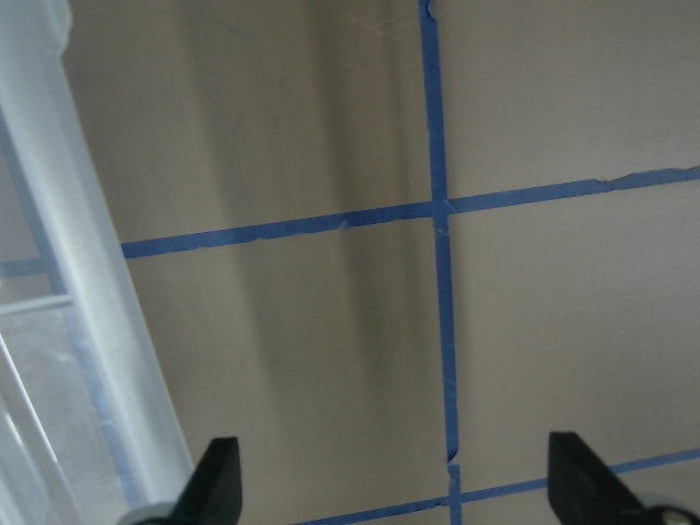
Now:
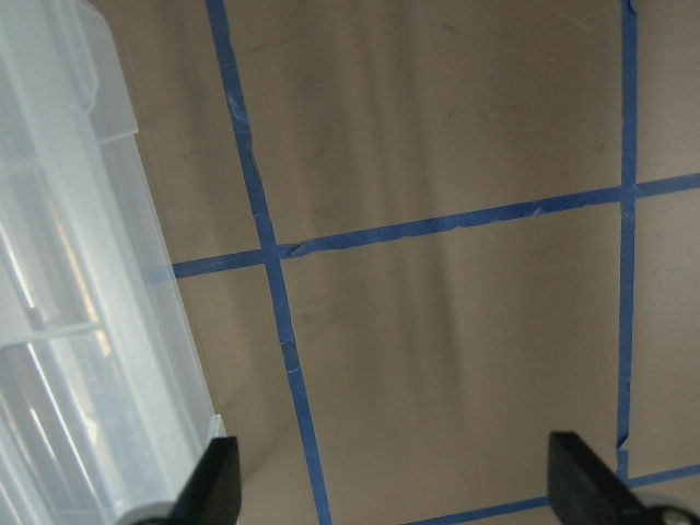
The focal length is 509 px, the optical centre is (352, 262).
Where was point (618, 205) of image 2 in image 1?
[430, 220]
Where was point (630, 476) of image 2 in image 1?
[464, 490]
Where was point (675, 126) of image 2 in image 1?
[486, 140]
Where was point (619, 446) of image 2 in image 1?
[449, 462]
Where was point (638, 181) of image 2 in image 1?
[449, 196]
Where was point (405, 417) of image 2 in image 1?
[219, 430]
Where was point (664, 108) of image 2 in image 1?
[473, 121]
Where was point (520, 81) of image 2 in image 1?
[312, 88]
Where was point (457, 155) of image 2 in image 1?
[250, 165]
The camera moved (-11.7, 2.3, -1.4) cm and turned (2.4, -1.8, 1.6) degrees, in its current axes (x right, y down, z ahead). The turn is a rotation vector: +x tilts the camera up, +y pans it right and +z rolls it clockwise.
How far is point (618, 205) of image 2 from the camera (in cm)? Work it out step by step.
Same point in image 1: (430, 220)
Lens distortion: small
Corrected for the turn = (430, 220) rotated by (-2.4, 1.8, -1.6) degrees = (445, 239)
Parallax in x = 445 − 618 = -173 px
Pixels from centre = 445 − 352 = 93 px
Depth = (focal length × move right − pixels from centre × move ahead) ÷ parallax = (509 × (-11.7) − 93 × (-1.4)) ÷ (-173) = (-5955.3 − (-130.2)) ÷ (-173) = -5825.1 ÷ (-173) = 33.7 cm
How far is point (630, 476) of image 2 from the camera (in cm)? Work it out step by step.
Same point in image 1: (464, 490)
Lens distortion: small
Corrected for the turn = (464, 490) rotated by (-2.4, 1.8, -1.6) degrees = (490, 514)
Parallax in x = 490 − 630 = -140 px
Pixels from centre = 490 − 352 = 138 px
Depth = (focal length × move right − pixels from centre × move ahead) ÷ parallax = (509 × (-11.7) − 138 × (-1.4)) ÷ (-140) = (-5955.3 − (-193.2)) ÷ (-140) = -5762.1 ÷ (-140) = 41.2 cm
